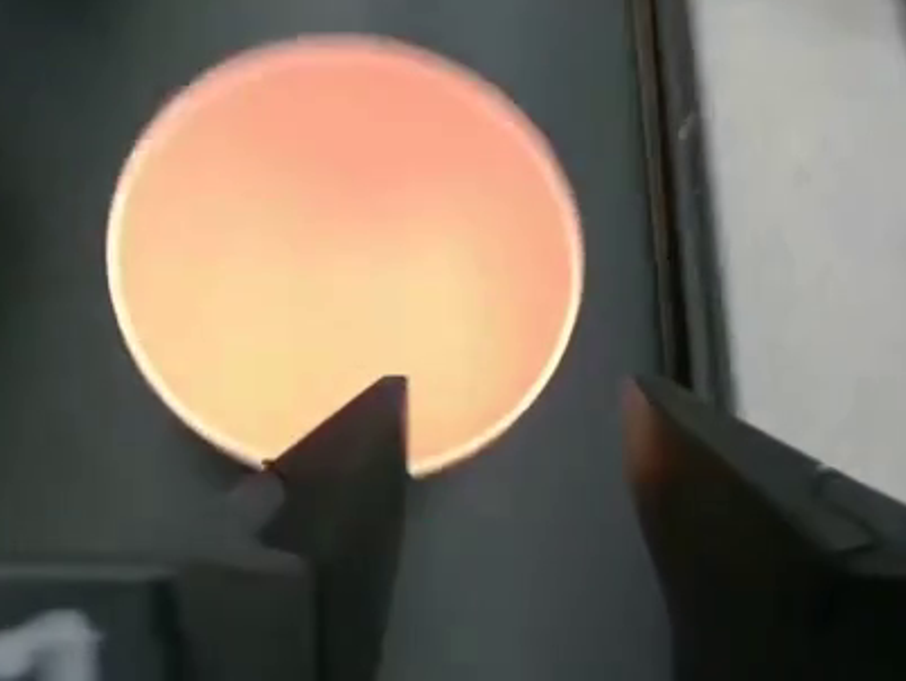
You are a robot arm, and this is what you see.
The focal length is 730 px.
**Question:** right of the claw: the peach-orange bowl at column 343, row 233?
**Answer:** No.

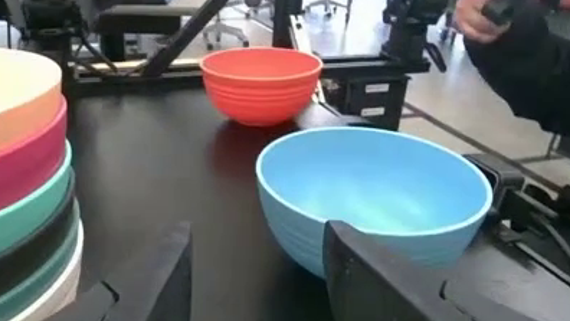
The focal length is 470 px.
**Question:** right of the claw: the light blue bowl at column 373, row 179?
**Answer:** Yes.

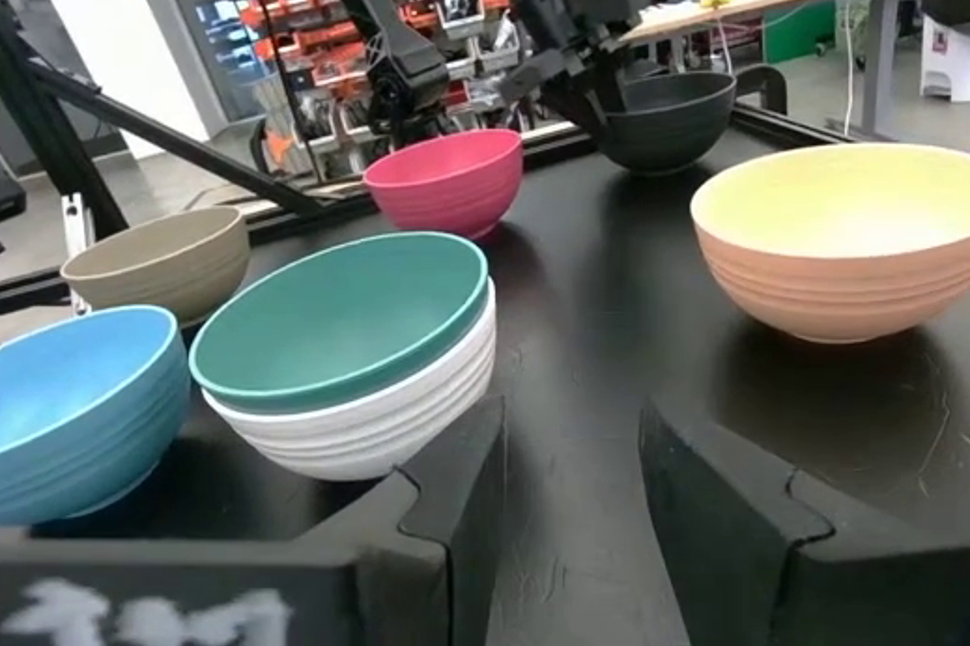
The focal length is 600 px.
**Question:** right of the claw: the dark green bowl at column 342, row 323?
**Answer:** No.

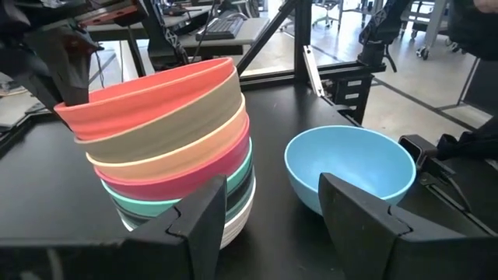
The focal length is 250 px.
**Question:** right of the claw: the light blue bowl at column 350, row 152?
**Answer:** Yes.

